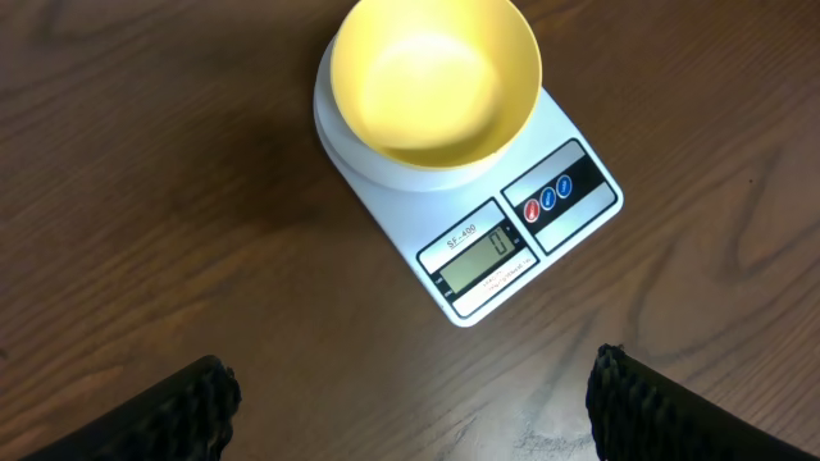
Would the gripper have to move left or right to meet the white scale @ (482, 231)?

right

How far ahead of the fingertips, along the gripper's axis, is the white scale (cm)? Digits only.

18.4

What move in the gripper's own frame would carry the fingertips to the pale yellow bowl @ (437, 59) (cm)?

1.7 right, 5.3 up, 23.2 forward

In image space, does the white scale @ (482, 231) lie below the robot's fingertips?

no

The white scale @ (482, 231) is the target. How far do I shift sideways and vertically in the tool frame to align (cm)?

4.7 right, 5.3 down

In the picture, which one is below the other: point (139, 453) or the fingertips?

point (139, 453)

